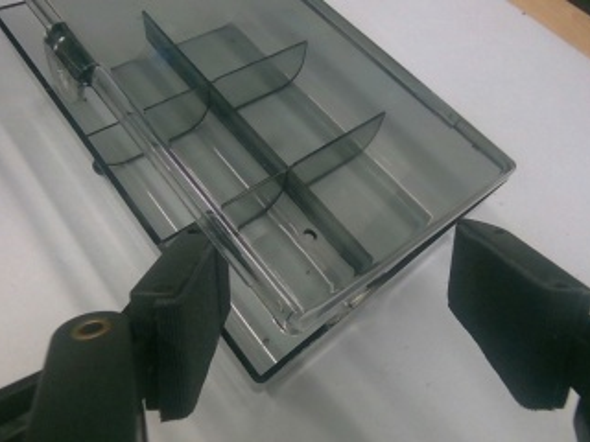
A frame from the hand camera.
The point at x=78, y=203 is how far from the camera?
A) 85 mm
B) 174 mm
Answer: B
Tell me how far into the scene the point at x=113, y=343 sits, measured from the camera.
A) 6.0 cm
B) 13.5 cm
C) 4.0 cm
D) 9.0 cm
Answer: A
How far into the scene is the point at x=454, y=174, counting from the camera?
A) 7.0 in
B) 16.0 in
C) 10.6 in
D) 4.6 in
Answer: A
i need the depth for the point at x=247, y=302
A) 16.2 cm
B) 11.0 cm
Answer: A
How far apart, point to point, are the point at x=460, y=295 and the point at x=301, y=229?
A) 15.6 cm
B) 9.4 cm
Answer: B
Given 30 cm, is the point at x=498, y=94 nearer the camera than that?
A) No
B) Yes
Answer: B
